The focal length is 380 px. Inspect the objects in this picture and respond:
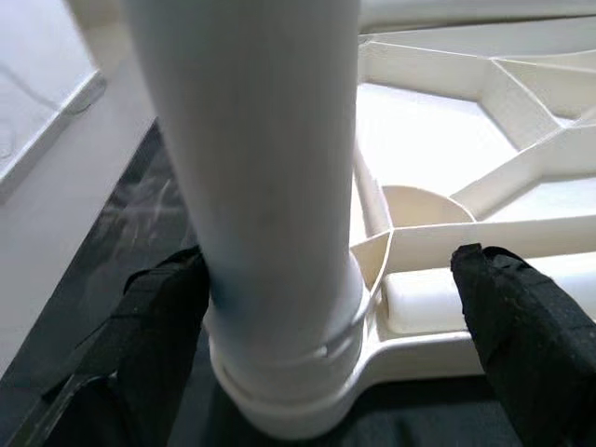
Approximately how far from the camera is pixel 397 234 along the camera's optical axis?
154 mm

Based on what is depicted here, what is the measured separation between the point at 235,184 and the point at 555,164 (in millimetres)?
229

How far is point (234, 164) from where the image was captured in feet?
0.21

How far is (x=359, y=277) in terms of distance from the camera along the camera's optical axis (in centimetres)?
11.7

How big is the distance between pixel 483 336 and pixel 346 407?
74 mm

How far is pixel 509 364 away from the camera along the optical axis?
0.08 m

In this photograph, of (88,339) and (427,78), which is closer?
(88,339)

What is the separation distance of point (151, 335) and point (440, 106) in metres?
0.29

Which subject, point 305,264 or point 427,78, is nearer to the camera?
point 305,264

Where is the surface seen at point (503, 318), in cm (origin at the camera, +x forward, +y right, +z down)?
(7.7, 4.0, 1.9)

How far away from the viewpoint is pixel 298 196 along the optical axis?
2.78 inches

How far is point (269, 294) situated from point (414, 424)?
97mm

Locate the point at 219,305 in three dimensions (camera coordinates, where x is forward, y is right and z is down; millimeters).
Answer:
(97, -21, 21)

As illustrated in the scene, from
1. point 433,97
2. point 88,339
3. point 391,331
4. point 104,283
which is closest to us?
point 88,339

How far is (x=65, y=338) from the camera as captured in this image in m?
0.19

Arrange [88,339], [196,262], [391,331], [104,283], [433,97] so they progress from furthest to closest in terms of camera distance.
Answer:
[433,97] → [104,283] → [391,331] → [196,262] → [88,339]

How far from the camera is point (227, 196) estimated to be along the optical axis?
0.07 meters

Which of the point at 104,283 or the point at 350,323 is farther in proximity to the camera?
the point at 104,283

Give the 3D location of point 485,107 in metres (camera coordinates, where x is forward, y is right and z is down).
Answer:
(0.294, 0.141, -0.087)

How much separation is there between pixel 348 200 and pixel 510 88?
0.25m

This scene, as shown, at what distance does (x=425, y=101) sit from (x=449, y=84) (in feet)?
0.07

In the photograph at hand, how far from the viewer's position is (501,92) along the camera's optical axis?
0.28m

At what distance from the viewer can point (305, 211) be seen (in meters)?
0.07
